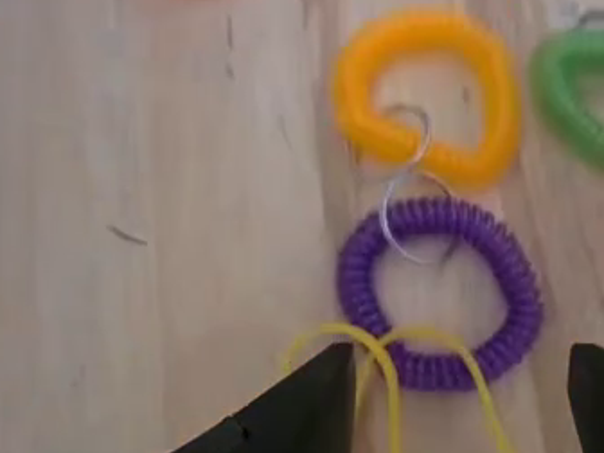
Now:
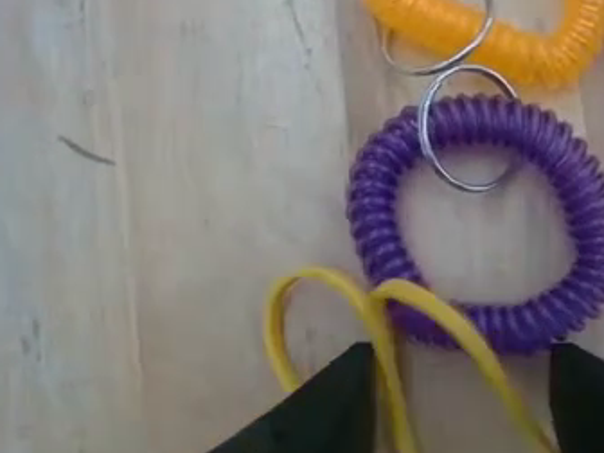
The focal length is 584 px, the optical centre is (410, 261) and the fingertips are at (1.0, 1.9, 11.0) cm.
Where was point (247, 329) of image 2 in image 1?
[255, 371]
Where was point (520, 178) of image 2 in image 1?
[458, 254]
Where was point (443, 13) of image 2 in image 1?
[395, 134]
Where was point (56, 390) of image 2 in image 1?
[99, 417]
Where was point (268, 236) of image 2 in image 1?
[268, 298]
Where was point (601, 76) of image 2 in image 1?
[514, 178]
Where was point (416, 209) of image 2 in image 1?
[384, 278]
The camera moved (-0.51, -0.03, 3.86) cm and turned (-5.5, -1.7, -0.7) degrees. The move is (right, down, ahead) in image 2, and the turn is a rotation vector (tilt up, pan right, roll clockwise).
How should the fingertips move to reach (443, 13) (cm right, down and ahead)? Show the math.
Match in image 1: (395, 134)
Lens distortion: small
Corrected for the turn = (395, 134) rotated by (5.5, 1.7, 0.7) degrees = (414, 74)
Disparity in y = 74 − 13 = 61 px
Pixels from centre = 74 − 261 = -187 px
Depth = (focal length × move down − pixels from centre × move ahead) / disparity = (584 × (-0.03) − (-187) × 3.86) / 61 = (-17.52 − (-721.82)) / 61 = 704.3 / 61 = 11.5 cm
Right of the camera = (x − centre x) × depth / focal length = (443 − 410) × 11.5 / 584 = 0.6 cm
Down from the camera = (y − centre y) × depth / focal length = (13 − 261) × 11.5 / 584 = -4.9 cm
Offset = (right, down, depth) − fingertips = (0.6, -4.9, 11.5) − (1.0, 1.9, 11.0) = (-0.4, -6.8, 0.5) cm
Between the fingers? no
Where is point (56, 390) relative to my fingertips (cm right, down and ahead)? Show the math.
Match in image 1: (99, 417)
Lens distortion: small
Corrected for the turn = (99, 417) rotated by (5.5, 1.7, 0.7) degrees = (125, 353)
Disparity in x = 125 − 56 = 69 px
Pixels from centre = 125 − 410 = -285 px
Depth = (focal length × move right − pixels from centre × move ahead) / disparity = (584 × (-0.51) − (-285) × 3.86) / 69 = (-297.84 − (-1100.1)) / 69 = 802.26 / 69 = 11.6 cm
Right of the camera = (x − centre x) × depth / focal length = (56 − 410) × 11.6 / 584 = -7.0 cm
Down from the camera = (y − centre y) × depth / focal length = (390 − 261) × 11.6 / 584 = 2.6 cm
Offset = (right, down, depth) − fingertips = (-7.0, 2.6, 11.6) − (1.0, 1.9, 11.0) = (-8.0, 0.7, 0.6) cm
Between the fingers? no
